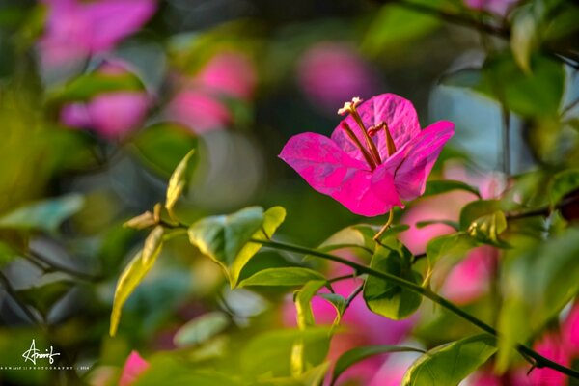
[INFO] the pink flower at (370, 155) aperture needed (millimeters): 40
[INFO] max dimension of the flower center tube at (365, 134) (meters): 0.018
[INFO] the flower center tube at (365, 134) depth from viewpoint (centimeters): 33.4
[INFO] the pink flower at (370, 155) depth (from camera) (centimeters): 33.9
